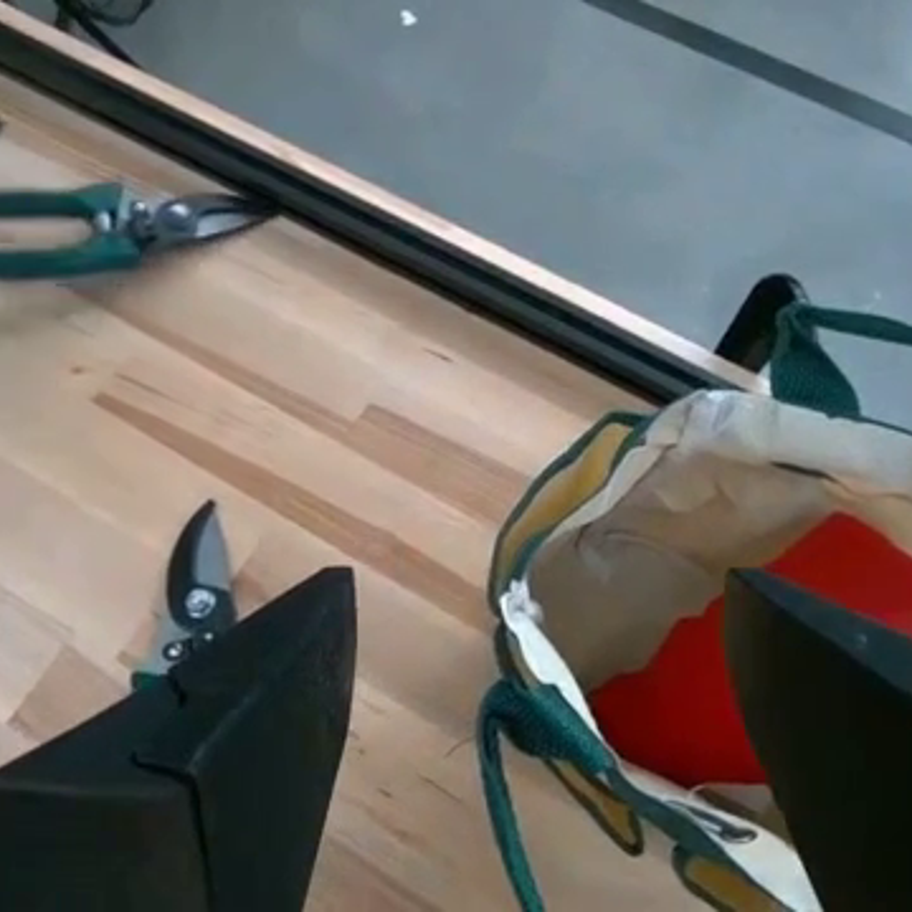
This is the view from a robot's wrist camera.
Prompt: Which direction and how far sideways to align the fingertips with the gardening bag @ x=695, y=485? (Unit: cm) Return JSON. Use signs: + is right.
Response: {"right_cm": 6.9}

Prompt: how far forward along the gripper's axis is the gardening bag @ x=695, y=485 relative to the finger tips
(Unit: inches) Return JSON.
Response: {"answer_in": 7.2}

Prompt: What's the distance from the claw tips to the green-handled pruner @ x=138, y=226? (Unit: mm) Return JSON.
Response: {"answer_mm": 393}

